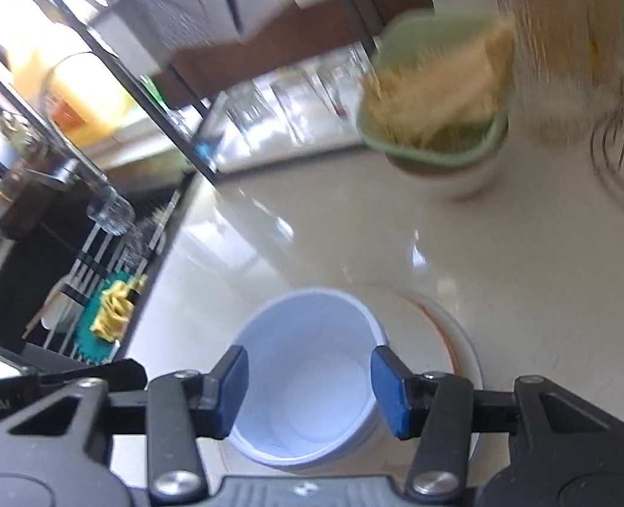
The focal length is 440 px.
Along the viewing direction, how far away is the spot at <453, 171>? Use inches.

13.0

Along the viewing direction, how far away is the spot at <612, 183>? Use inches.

12.7

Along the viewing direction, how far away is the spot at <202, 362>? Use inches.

16.8

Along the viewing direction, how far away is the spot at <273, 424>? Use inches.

11.2

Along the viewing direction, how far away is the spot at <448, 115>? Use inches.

12.3

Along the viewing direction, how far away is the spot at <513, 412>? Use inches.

3.2

